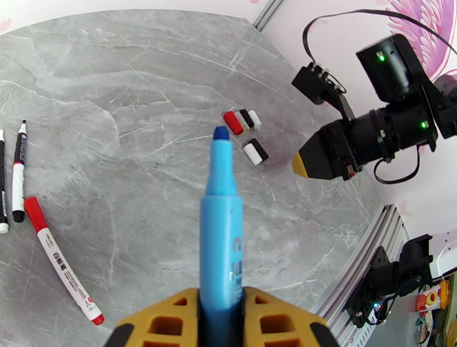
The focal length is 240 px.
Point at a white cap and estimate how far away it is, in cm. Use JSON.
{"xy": [253, 154], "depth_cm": 35.5}
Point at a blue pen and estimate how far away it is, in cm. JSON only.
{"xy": [221, 204], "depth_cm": 7.7}
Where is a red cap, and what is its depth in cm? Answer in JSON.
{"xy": [32, 206], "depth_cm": 18.0}
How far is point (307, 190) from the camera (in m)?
0.393
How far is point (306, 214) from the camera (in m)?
0.368
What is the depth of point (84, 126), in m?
0.261
